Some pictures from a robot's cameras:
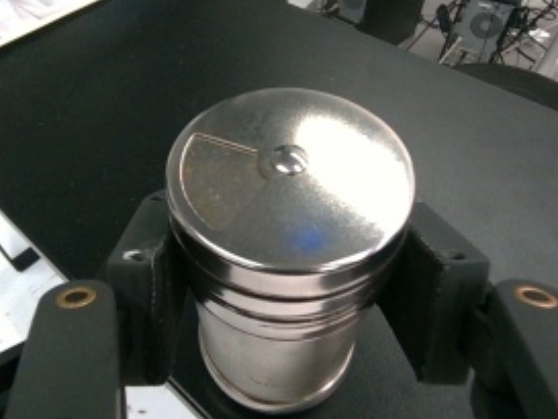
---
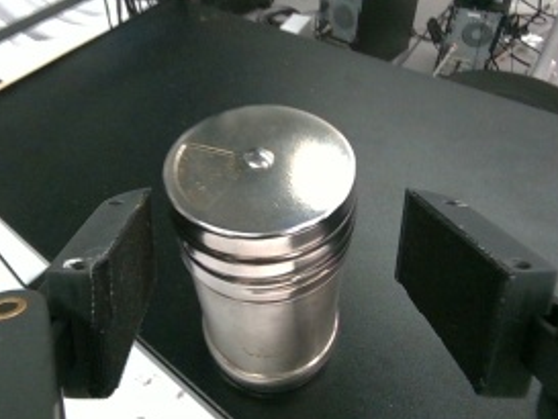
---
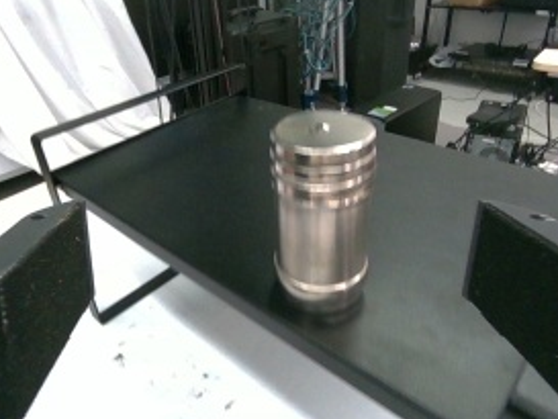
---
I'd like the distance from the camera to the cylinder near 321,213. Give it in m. 0.169 metres.
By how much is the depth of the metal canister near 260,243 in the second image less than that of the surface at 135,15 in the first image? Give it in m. 0.178 metres.
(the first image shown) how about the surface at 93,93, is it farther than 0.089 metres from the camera Yes.
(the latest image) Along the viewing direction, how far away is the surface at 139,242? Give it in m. 0.262 metres.
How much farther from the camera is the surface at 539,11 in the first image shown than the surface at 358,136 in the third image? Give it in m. 1.660 metres.
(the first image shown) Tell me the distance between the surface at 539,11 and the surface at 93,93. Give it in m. 2.090 metres.
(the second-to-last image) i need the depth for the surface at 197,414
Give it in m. 0.276 metres.
